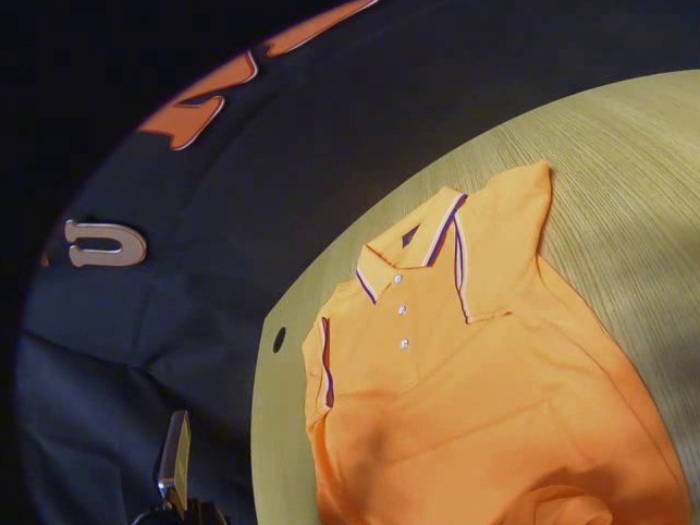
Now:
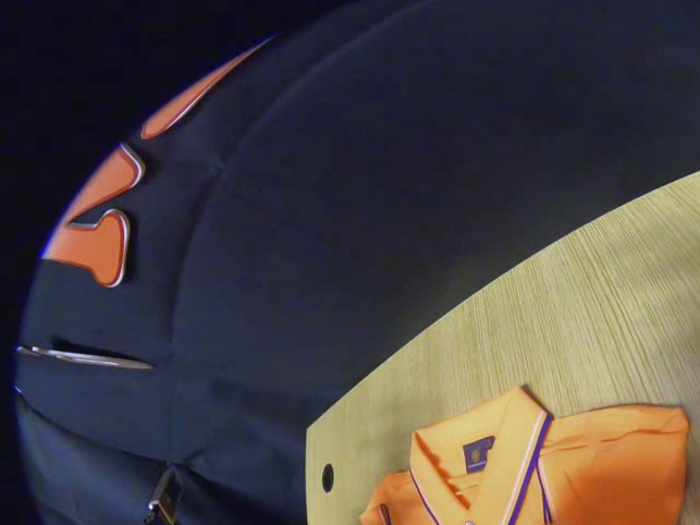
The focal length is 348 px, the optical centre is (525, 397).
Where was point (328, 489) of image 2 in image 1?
[277, 350]
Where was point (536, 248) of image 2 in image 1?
[468, 135]
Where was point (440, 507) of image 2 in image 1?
[377, 279]
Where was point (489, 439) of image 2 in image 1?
[421, 222]
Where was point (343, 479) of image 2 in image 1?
[293, 335]
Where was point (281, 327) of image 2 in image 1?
[277, 190]
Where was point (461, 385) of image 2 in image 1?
[405, 213]
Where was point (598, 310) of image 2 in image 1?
[501, 151]
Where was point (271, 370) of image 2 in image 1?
[252, 240]
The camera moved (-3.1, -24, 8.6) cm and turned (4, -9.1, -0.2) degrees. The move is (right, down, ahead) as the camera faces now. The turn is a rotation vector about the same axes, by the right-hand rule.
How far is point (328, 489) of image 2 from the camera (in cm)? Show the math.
In image 1: (277, 350)
Lens distortion: too large to triangulate
Depth ~ 50.6 cm
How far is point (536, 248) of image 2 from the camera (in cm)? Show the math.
In image 1: (468, 135)
Lens distortion: too large to triangulate
Depth ~ 32.0 cm
